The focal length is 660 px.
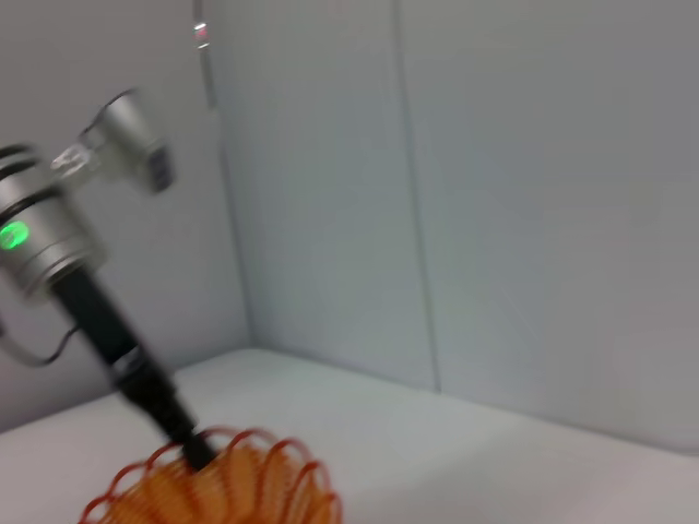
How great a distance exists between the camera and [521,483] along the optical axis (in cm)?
49.2

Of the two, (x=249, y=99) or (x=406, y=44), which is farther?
(x=249, y=99)

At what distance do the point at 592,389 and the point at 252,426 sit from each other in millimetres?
350

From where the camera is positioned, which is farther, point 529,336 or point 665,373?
point 529,336

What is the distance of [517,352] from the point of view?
577 millimetres

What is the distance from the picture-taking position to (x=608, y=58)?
1.483 feet

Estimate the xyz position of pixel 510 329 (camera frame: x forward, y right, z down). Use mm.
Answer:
(576, 134, 57)

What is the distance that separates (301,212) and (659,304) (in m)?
0.456

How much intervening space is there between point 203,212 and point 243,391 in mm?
296

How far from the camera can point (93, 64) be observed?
2.893 ft

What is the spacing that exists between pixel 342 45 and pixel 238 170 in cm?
31.3

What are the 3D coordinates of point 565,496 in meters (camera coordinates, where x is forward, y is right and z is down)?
(0.465, 0.145, 0.162)

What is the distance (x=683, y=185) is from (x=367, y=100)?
321 mm

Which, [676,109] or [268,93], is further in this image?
[268,93]

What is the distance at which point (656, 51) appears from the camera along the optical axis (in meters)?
0.427

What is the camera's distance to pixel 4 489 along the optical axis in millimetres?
649

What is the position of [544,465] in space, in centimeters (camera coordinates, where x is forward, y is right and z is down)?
(51.1, 14.4, 15.5)

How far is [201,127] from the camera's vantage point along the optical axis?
3.161 ft

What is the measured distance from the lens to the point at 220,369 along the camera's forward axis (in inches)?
36.97

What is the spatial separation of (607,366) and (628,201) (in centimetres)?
13.0

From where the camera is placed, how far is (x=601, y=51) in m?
0.455

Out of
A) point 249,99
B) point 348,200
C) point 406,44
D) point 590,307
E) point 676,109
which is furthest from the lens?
point 249,99

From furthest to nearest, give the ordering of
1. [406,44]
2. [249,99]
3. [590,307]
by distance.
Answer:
[249,99]
[406,44]
[590,307]
